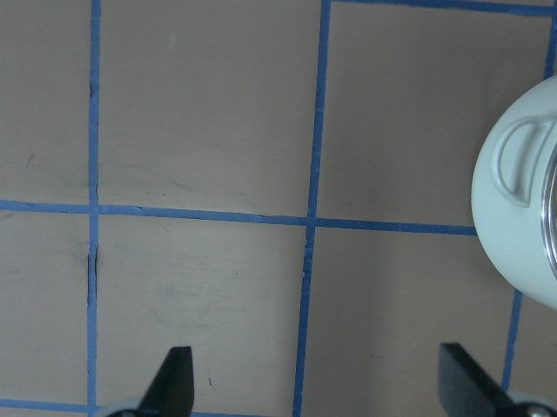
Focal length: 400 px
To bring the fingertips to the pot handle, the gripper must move 0.202 m to the right, 0.110 m up and 0.179 m forward.
